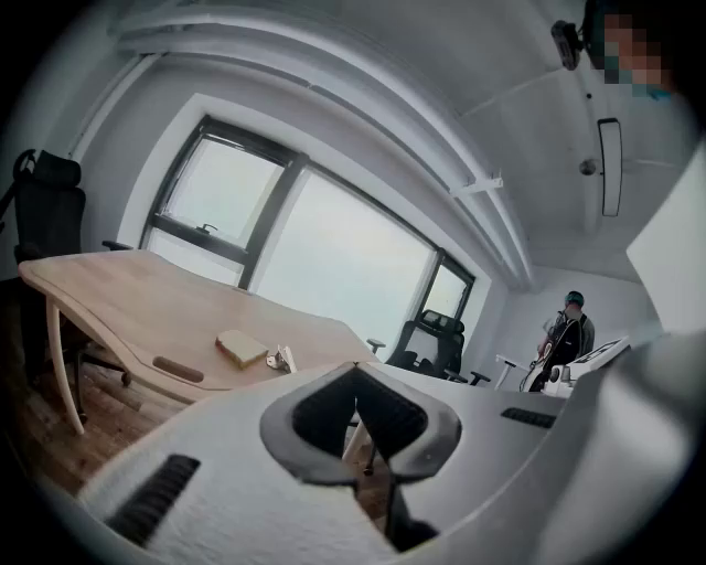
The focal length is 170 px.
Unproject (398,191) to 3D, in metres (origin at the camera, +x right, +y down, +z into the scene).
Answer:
(0.347, -0.697, 1.166)

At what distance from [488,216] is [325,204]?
149.2cm

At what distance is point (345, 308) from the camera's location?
1561 millimetres

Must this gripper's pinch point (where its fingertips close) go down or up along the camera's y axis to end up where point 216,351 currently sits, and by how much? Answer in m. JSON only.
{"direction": "down", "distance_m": 0.125}

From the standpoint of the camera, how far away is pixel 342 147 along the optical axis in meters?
0.943

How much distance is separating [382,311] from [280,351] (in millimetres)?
1431

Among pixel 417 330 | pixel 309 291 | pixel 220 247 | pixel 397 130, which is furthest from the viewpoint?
pixel 417 330

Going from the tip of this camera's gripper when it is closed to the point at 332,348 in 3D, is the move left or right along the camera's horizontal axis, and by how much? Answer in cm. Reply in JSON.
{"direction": "left", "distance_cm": 9.8}

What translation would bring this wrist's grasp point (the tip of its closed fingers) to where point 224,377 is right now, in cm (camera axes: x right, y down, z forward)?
(-28.8, 15.6, 16.7)

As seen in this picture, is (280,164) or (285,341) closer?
(285,341)

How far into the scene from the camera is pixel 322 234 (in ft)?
4.461

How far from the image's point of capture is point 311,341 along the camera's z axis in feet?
2.179

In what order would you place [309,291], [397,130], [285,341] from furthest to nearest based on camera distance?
[309,291], [397,130], [285,341]

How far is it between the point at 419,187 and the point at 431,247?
80.2cm

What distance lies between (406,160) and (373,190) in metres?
0.358

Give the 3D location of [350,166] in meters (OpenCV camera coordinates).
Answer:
(-0.025, -0.847, 1.072)

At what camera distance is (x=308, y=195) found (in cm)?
125.7

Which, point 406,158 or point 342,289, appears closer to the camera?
point 406,158

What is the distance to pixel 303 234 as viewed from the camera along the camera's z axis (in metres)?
1.300

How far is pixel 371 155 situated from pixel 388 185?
0.860ft

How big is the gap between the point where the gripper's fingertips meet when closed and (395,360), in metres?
1.440

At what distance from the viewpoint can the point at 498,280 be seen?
6.877ft

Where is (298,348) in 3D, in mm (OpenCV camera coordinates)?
(-200, 241, 563)

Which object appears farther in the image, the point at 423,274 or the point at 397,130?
the point at 423,274

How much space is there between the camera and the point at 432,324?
1.522 m

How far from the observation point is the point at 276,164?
1078 millimetres

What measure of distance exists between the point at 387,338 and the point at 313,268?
1.152m
